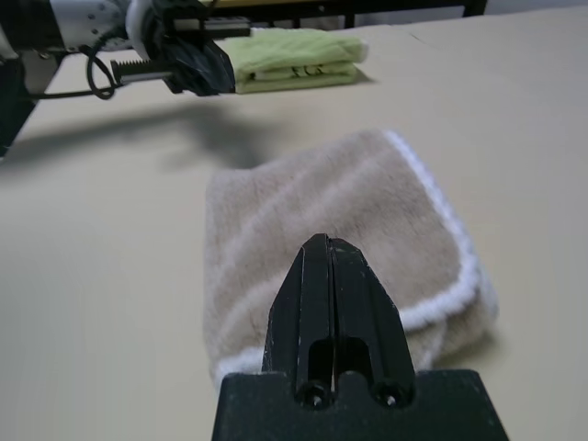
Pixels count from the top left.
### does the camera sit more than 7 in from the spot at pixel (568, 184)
Yep.

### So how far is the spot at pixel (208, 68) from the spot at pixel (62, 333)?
220 mm.

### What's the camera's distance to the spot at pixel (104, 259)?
231 mm.

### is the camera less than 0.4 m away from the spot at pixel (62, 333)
Yep.

